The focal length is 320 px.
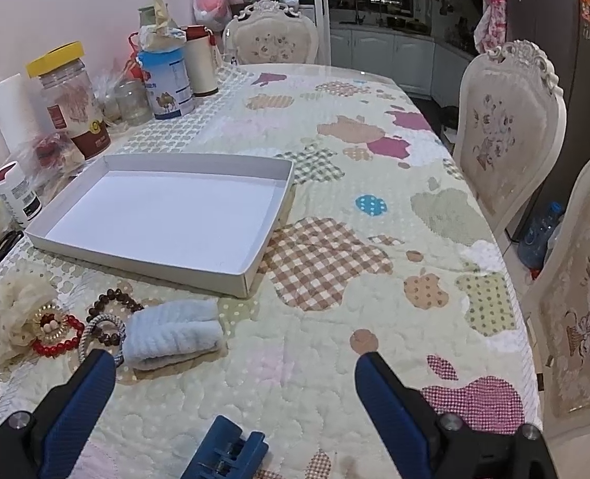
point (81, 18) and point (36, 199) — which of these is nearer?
point (36, 199)

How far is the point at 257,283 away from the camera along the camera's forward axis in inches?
12.10

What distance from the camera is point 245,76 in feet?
2.86

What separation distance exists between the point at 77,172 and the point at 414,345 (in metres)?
0.61

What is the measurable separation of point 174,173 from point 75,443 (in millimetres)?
449

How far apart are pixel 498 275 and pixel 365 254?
0.17 meters

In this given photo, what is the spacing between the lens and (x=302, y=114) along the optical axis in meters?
0.63

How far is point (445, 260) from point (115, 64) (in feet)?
3.21

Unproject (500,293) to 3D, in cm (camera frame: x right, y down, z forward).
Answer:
(23.2, 5.3, 29.7)

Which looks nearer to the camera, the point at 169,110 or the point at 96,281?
the point at 96,281

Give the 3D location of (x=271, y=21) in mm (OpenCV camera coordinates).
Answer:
(-61, -1111, 1338)

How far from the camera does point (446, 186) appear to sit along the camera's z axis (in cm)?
43.8

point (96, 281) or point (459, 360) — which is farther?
point (96, 281)

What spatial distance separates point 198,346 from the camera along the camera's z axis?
0.23 meters

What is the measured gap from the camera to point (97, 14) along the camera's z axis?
608mm

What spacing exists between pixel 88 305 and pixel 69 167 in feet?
1.11

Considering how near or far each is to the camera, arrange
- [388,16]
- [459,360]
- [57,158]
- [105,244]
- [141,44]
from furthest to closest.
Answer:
[388,16] → [141,44] → [57,158] → [105,244] → [459,360]

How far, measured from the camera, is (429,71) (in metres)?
2.91

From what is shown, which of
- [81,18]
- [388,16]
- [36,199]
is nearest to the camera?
[36,199]

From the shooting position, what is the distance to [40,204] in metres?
0.40

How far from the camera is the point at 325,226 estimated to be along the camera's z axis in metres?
0.37

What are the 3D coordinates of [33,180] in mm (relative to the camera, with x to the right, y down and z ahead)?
(-458, -120, 421)

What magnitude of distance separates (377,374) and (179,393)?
19.0cm
